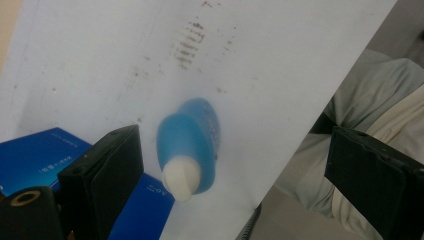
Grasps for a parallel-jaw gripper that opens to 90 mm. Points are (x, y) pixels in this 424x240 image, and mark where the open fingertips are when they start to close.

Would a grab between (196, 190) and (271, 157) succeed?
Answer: No

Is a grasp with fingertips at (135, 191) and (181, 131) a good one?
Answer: No

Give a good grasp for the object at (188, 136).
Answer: [[148, 174], [219, 150]]

